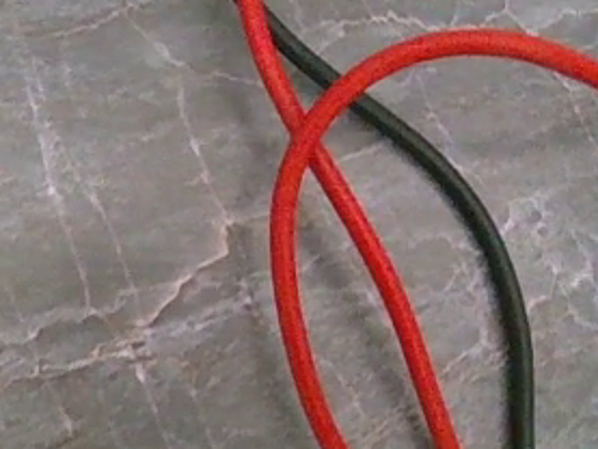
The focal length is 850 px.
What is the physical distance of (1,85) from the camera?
11.9 centimetres

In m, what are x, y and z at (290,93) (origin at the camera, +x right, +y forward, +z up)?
(-0.001, 0.125, 0.019)

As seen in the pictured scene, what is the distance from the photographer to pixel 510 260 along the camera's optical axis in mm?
133

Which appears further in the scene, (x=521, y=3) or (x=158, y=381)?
(x=521, y=3)

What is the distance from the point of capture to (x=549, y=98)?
0.458 ft

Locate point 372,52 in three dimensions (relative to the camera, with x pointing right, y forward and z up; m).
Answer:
(0.011, 0.133, 0.026)

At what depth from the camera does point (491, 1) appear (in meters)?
0.14

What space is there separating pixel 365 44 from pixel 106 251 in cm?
5.1

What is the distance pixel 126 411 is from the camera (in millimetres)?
118

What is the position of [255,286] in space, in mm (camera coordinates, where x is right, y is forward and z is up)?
(-6, 125, -9)

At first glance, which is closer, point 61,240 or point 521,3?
point 61,240

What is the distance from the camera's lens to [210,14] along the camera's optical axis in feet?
0.42

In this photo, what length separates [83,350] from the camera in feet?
0.39

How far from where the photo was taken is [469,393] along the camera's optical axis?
0.13m

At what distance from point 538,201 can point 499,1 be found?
0.107 feet

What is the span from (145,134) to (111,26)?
0.66 inches

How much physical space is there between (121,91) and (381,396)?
0.06 meters

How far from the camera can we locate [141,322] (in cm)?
12.0

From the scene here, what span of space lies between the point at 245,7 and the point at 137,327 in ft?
0.16
